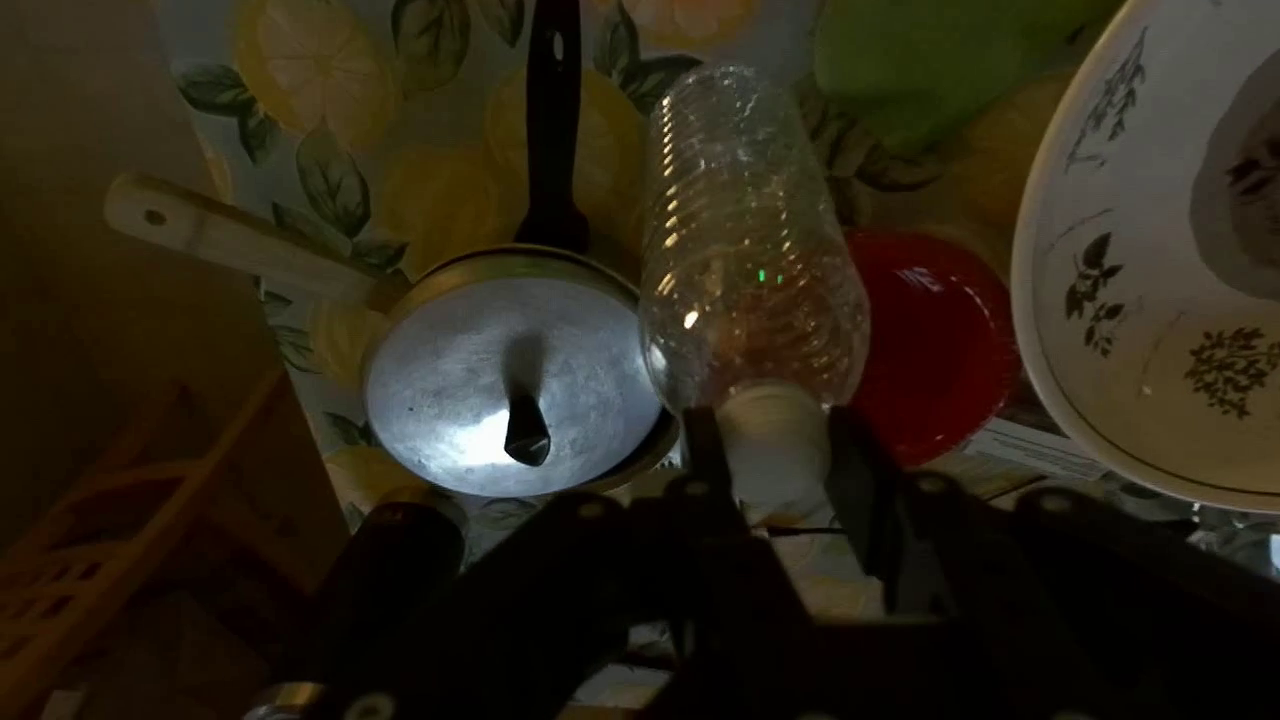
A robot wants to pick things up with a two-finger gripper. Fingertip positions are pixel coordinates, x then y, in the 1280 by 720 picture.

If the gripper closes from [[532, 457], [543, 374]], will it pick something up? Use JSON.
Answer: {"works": true}

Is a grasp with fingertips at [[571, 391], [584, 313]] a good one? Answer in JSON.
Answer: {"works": false, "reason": "misses"}

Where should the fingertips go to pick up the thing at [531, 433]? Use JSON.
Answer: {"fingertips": [[484, 417], [570, 416]]}

